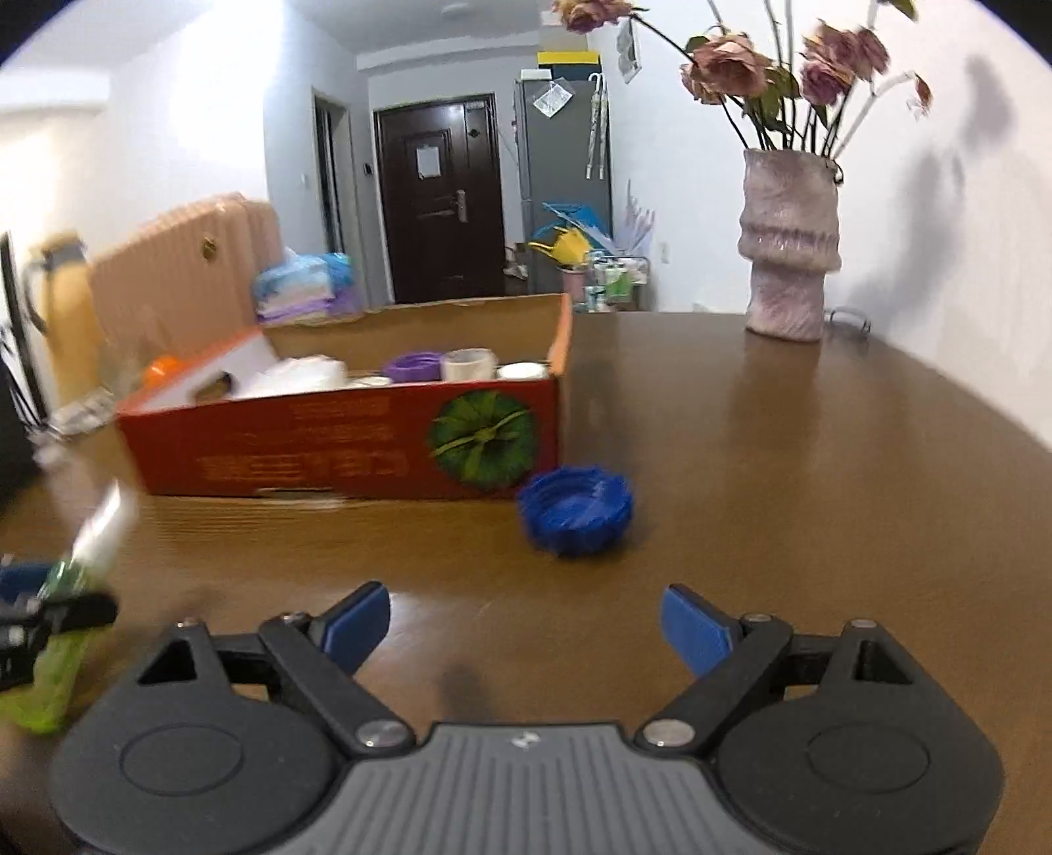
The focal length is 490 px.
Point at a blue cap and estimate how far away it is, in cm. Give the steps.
Location: (577, 507)
Edges: (518, 513), (633, 510)
Apparent span = √((633 − 518)² + (513 − 510)²) = 115 px
Physical span ≈ 5.4 cm
Distance = focal length × physical span ÷ apparent span = 490 × 5.4 ÷ 115 = 23.0 cm
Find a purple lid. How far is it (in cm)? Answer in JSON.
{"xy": [413, 366], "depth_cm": 43.6}
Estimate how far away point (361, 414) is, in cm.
24.8
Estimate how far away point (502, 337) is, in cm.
44.8
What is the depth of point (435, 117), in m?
3.710
